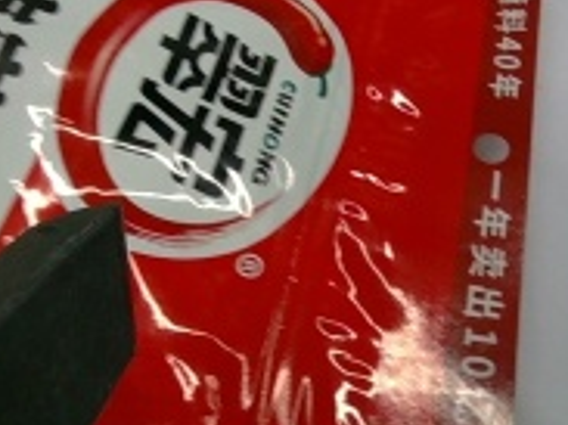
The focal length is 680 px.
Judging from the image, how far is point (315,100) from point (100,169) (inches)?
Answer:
1.9 in.
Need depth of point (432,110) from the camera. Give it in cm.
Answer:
15.5 cm.
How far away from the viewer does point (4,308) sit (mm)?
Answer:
69 mm.
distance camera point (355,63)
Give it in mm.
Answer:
162 mm.
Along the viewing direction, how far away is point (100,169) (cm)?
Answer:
14.3 cm.
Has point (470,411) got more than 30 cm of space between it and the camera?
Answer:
No.
